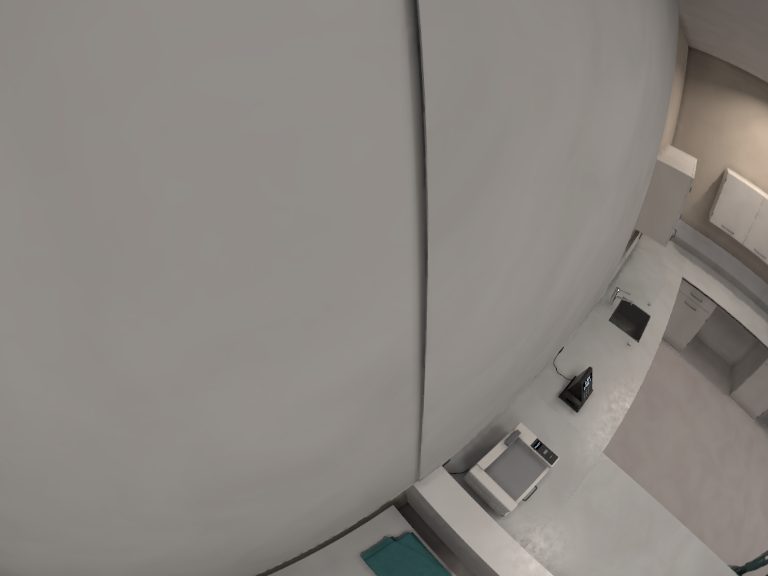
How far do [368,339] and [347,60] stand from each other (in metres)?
0.275

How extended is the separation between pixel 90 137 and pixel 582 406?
7.204 feet

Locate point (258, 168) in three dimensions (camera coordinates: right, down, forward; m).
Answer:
(-0.079, -0.075, 0.174)

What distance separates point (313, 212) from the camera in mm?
217

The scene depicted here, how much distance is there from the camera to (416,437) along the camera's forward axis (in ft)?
2.287

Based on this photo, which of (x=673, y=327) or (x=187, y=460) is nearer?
(x=187, y=460)

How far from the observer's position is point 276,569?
1.285 metres

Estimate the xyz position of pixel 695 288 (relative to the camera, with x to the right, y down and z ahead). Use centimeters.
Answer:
(335.4, 0.5, 211.3)

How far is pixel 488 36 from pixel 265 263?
10.68 inches

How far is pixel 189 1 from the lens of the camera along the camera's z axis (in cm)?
8.8

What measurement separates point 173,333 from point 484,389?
2.583 feet

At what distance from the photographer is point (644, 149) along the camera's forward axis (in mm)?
781

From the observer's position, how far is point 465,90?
8.68 inches

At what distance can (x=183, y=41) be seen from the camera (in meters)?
0.102

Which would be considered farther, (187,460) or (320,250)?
(187,460)

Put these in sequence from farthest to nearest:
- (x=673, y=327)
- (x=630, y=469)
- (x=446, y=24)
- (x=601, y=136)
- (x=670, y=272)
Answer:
1. (x=673, y=327)
2. (x=670, y=272)
3. (x=630, y=469)
4. (x=601, y=136)
5. (x=446, y=24)

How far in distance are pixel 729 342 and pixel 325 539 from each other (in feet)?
15.975

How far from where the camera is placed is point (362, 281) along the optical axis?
0.288m

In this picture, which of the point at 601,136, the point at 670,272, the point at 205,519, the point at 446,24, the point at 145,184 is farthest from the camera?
the point at 670,272

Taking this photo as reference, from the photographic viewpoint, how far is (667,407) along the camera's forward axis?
6.925 feet

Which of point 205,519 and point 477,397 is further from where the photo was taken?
point 477,397

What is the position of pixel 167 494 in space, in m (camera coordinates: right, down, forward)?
(-0.286, 0.273, 0.272)

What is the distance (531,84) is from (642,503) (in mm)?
2118
